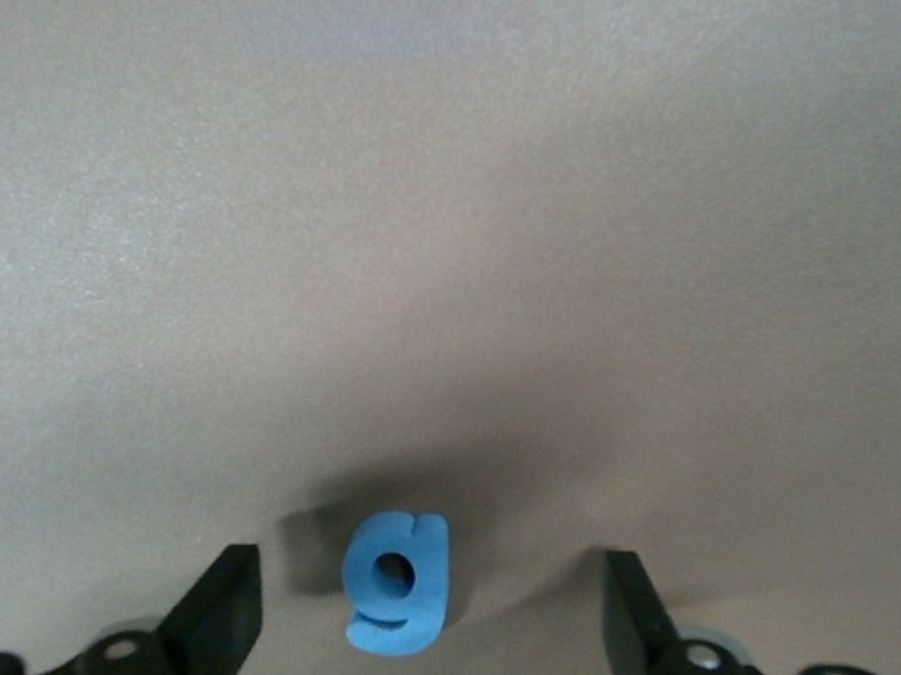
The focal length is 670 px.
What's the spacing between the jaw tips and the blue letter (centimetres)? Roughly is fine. 2 cm away.
